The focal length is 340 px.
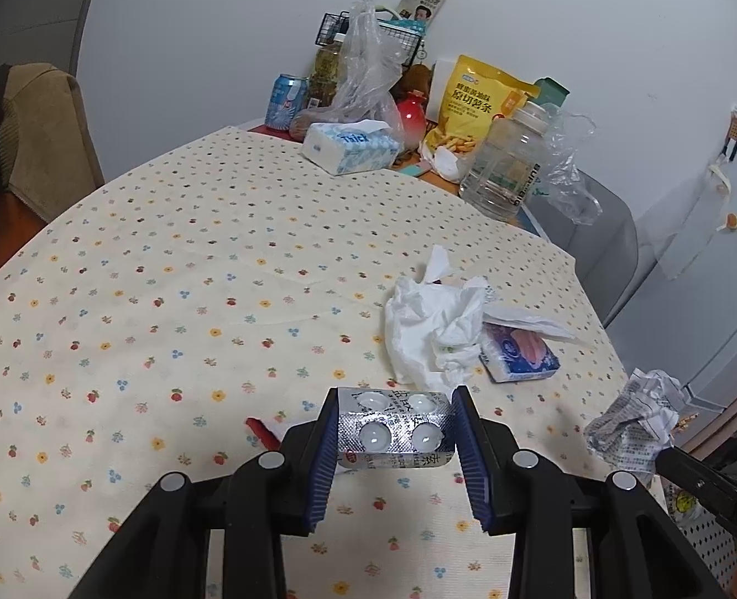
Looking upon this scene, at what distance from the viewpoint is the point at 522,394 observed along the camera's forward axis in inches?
10.32

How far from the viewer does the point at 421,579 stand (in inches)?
5.21

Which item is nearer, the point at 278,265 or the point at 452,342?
the point at 452,342

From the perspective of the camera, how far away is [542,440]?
22.8 centimetres

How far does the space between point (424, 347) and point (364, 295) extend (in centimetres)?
8.2

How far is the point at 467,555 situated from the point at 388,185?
495 mm

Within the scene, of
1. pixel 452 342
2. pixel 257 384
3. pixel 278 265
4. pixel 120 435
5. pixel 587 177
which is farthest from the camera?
pixel 587 177

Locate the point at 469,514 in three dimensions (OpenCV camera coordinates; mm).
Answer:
(59, 130, 169)

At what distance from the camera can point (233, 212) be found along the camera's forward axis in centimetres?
33.2

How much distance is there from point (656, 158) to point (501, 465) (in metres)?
1.318

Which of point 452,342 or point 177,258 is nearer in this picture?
point 452,342

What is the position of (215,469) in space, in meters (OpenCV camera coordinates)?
(-0.082, 0.088, 0.150)

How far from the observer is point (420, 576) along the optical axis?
13.4 cm

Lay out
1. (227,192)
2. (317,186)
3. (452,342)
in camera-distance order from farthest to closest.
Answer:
1. (317,186)
2. (227,192)
3. (452,342)

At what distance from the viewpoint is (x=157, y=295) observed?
0.220 metres

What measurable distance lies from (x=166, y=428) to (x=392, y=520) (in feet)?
0.441

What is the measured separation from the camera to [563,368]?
309 mm

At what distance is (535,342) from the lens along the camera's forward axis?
0.285 metres

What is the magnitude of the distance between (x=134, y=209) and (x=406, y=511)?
36.2 cm

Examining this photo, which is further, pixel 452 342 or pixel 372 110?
pixel 372 110

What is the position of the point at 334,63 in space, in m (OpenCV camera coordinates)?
(-0.085, -0.512, 0.609)

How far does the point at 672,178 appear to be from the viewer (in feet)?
2.652

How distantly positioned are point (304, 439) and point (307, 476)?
1.6 centimetres
